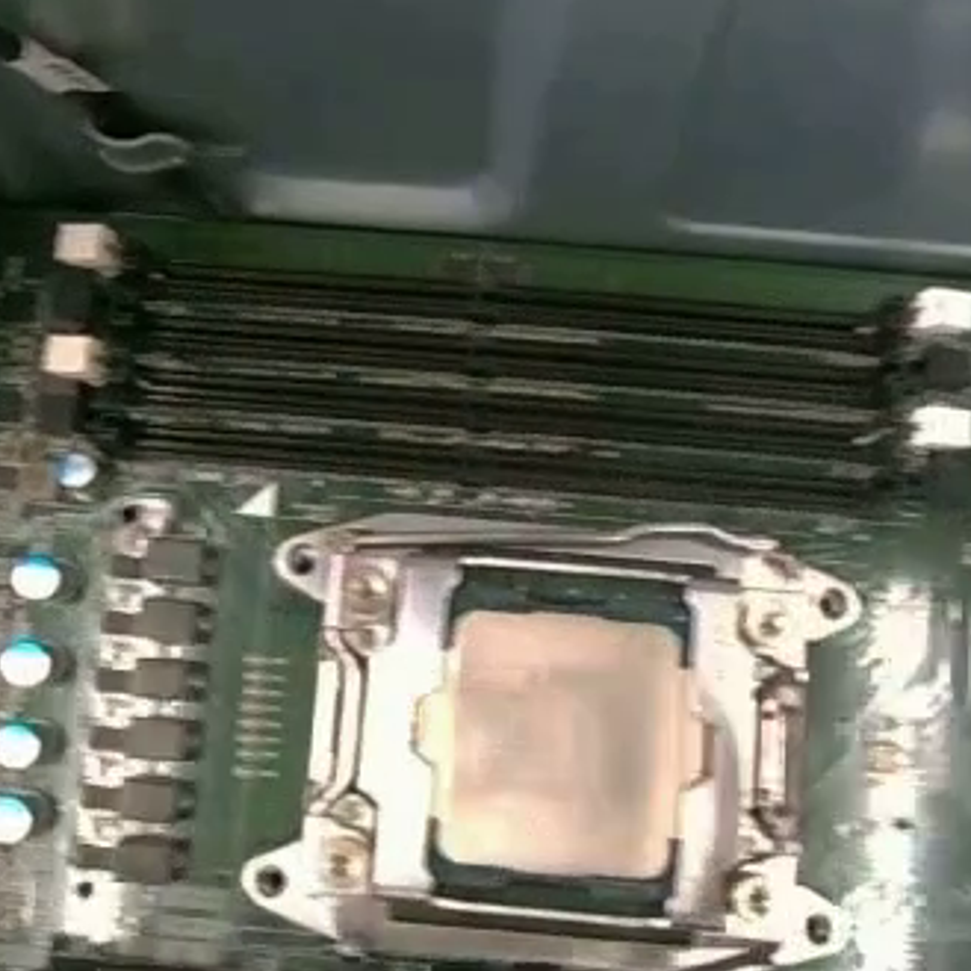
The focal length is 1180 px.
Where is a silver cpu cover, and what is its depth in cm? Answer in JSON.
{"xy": [559, 715], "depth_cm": 19.7}
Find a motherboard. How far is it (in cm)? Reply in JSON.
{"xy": [258, 618], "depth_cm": 20.7}
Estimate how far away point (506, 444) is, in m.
0.210
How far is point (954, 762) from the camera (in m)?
0.204
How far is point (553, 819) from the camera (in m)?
0.195
